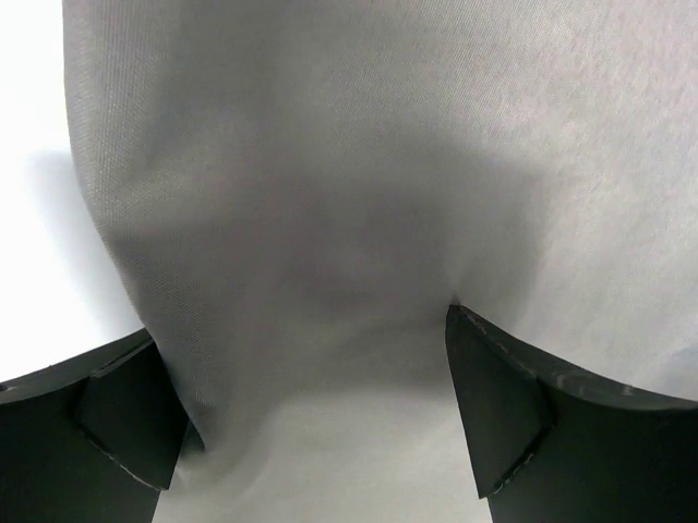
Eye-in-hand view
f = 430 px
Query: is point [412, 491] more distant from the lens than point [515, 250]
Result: Yes.
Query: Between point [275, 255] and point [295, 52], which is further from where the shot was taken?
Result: Point [275, 255].
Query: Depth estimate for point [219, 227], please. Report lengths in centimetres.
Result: 10.7cm.
